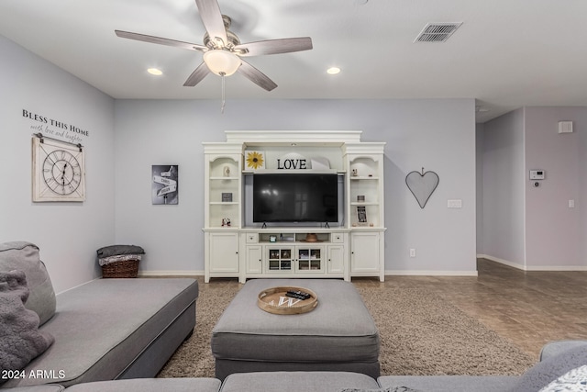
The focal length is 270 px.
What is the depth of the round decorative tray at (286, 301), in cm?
174.9
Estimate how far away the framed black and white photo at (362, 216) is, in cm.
412.1
